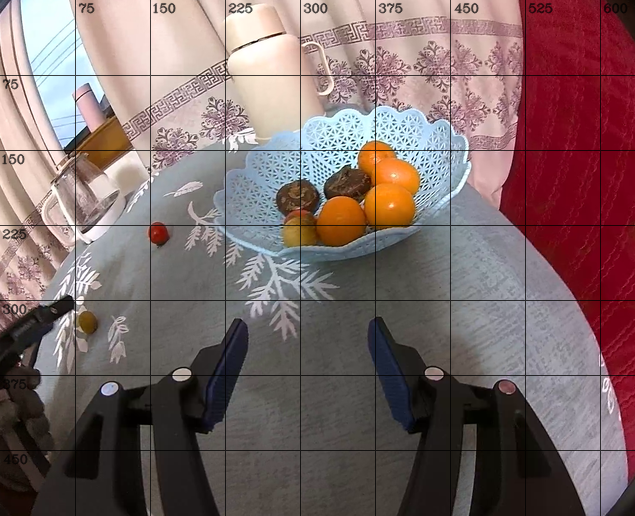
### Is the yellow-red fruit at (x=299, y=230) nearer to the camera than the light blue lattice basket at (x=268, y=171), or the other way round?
yellow-red fruit

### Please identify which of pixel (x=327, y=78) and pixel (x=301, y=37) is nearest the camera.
pixel (x=327, y=78)

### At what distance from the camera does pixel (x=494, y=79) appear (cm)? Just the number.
51.3

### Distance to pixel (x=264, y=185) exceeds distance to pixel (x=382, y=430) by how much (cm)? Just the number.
15.8

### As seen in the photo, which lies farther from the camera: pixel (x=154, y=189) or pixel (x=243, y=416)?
pixel (x=154, y=189)

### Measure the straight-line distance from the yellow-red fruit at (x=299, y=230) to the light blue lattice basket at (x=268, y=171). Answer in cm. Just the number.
12.2

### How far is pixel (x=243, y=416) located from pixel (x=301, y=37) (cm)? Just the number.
70.5

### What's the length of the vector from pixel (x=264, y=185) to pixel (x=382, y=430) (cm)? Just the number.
23.9

